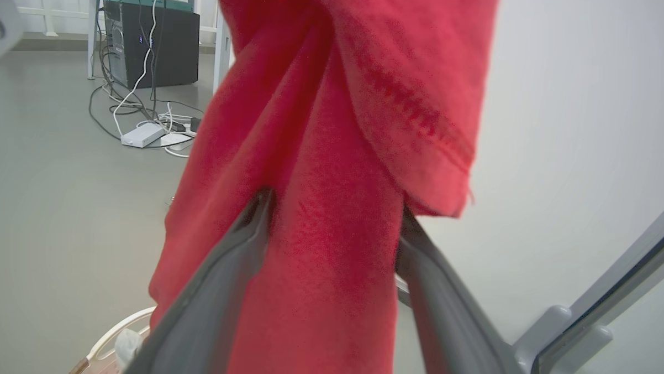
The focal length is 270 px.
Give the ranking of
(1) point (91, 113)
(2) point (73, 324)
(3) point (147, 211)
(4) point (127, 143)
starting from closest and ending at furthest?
(2) point (73, 324), (3) point (147, 211), (4) point (127, 143), (1) point (91, 113)

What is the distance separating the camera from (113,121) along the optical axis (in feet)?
3.941

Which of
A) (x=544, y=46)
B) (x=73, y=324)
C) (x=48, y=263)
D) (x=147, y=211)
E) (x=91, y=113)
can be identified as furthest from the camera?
(x=91, y=113)

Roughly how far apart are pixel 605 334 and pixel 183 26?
2.365 meters

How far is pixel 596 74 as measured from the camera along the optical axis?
15.67 inches

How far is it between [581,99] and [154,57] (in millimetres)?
1939

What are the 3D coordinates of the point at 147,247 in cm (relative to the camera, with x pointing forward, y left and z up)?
(70.3, 48.6, -15.8)

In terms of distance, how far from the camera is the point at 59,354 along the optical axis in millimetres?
458

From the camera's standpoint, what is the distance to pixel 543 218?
19.82 inches

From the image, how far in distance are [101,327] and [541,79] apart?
0.929 m

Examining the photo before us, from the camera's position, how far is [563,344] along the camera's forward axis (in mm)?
562

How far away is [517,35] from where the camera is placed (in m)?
0.430

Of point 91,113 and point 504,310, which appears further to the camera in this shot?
point 91,113

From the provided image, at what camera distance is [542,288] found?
21.56 inches

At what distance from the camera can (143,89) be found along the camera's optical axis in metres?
1.560

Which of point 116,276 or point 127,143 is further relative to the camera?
point 127,143

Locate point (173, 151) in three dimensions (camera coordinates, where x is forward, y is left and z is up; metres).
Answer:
(1.118, 0.666, 0.149)

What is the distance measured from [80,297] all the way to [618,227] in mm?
1052

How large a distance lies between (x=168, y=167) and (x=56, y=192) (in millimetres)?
333

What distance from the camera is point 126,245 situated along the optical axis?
2.272 feet

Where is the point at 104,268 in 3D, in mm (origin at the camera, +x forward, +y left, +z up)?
(622, 540, -194)

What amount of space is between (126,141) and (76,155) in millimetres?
176

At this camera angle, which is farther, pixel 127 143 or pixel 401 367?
pixel 127 143
